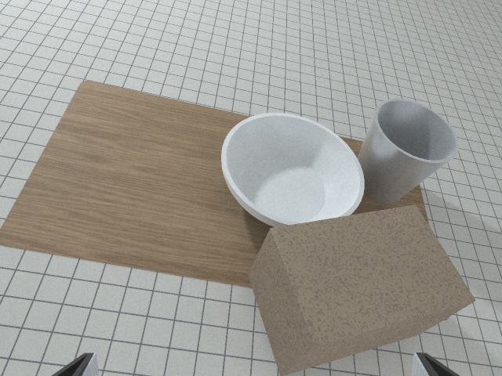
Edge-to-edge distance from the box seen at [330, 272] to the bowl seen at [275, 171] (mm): 11 mm
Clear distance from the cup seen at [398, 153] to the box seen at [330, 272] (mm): 48 mm
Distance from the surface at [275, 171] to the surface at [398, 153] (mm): 115 mm
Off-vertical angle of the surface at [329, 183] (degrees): 45°
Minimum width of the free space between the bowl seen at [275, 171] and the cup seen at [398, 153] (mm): 11 mm
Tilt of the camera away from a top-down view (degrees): 39°
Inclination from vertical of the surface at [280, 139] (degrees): 39°
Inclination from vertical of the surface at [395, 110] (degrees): 9°
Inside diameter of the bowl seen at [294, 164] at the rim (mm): 125 mm
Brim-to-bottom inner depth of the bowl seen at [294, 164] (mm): 34 mm
